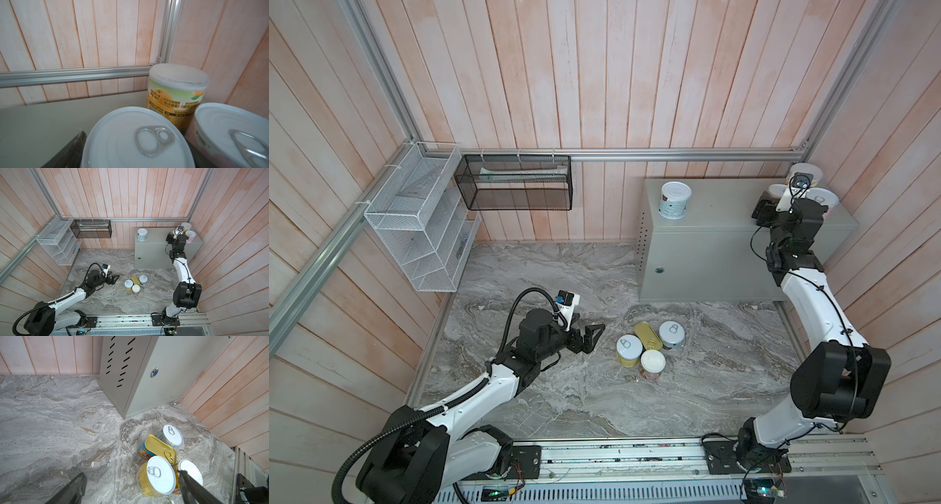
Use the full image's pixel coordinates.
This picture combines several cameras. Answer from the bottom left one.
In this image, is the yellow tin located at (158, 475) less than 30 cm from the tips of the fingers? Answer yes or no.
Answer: Yes
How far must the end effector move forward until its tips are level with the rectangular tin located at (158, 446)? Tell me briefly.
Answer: Around 15.5 cm forward.
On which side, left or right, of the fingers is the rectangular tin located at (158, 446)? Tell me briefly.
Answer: Right, judging by the image.
